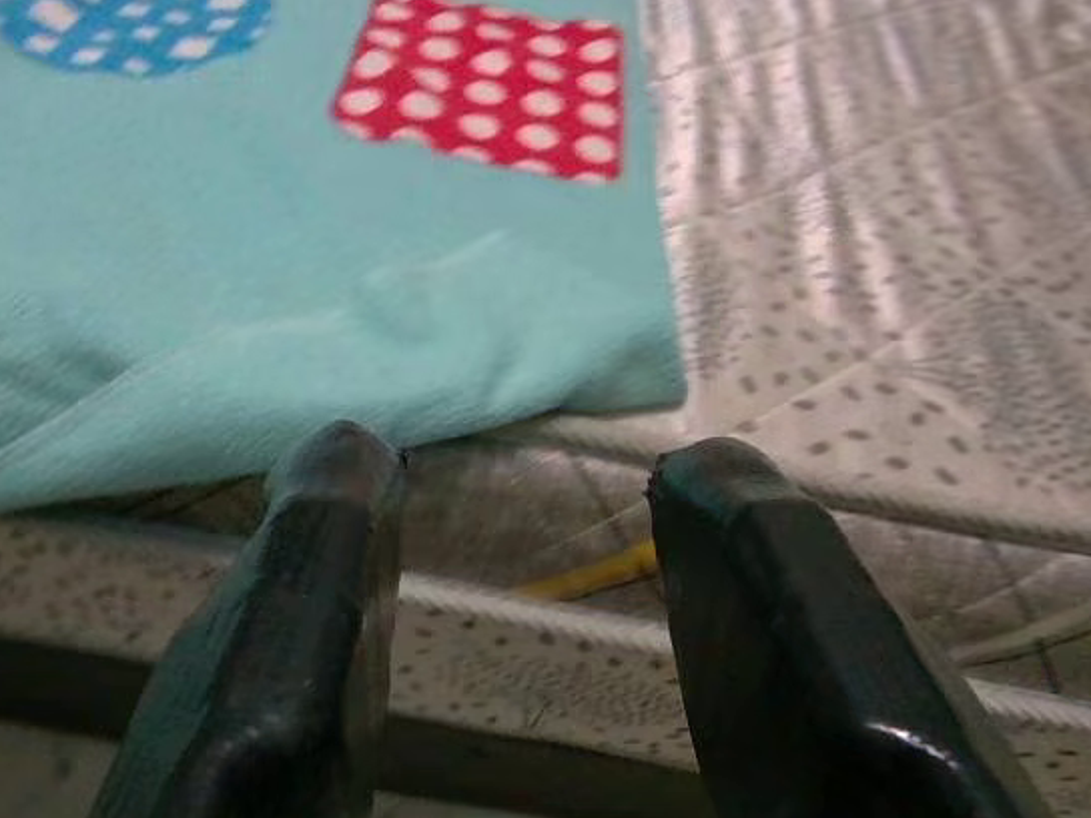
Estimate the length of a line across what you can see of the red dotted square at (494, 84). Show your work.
Actual span ≈ 13.4 cm
Edges: (352, 61), (621, 106)
Apparent span = √((621 - 352)² + (106 - 61)²) = 273 px
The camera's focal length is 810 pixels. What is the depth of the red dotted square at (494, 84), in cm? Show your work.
Distance = focal length × actual span / apparent span = 810 × 13.4 / 273 = 39.8 cm
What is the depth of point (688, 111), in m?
0.421
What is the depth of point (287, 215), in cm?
31.3
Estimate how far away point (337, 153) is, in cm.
34.5
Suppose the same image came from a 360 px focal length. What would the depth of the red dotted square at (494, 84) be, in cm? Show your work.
Distance = focal length × actual span / apparent span = 360 × 13.4 / 273 = 17.7 cm
